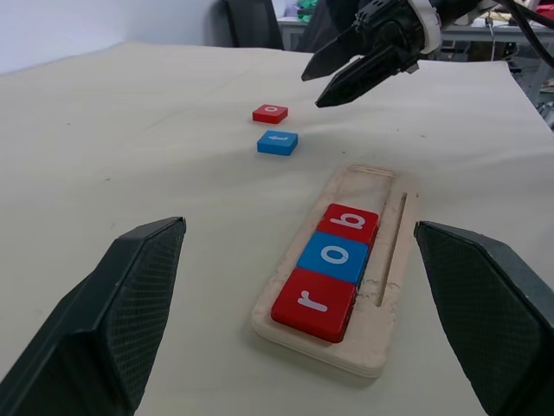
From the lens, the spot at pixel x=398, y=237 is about 20.2 cm away.
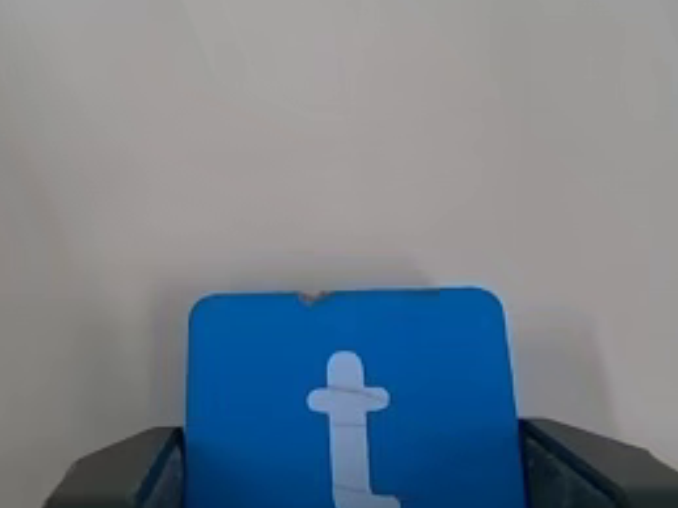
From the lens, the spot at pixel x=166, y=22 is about 14.5 cm away.
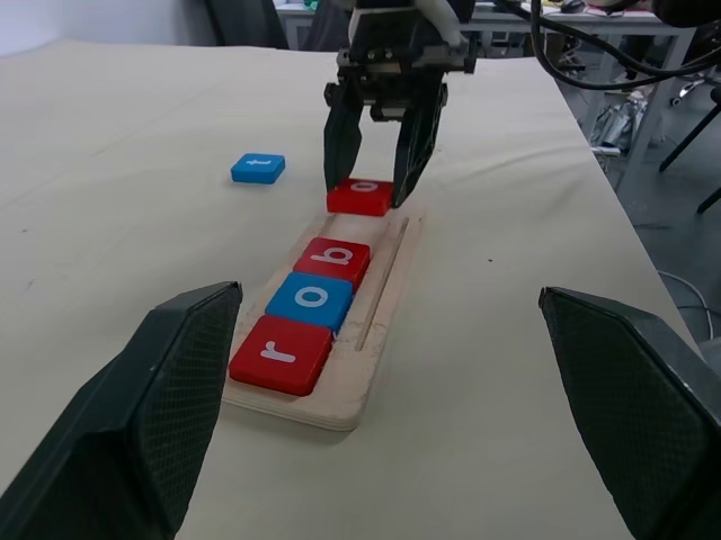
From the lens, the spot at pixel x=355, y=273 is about 20.8 cm away.
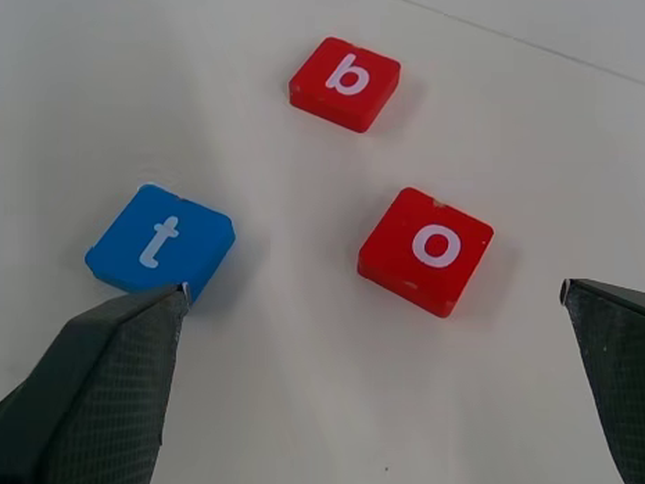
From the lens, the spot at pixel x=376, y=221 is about 18.0 cm away.
